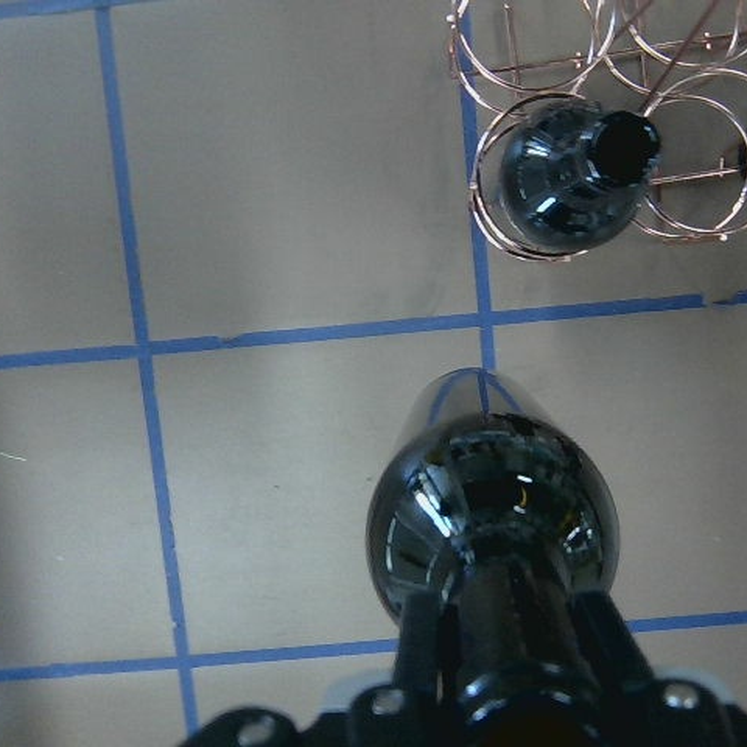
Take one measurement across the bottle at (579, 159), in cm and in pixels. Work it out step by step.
Actual size ≈ 7.1 cm
Edge pixels: (554, 253), (595, 103)
Size in the image = sqrt((595 - 554)^2 + (253 - 103)^2) = 156 px
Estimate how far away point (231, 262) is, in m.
0.51
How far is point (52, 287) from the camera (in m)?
0.51
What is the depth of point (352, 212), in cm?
50.2
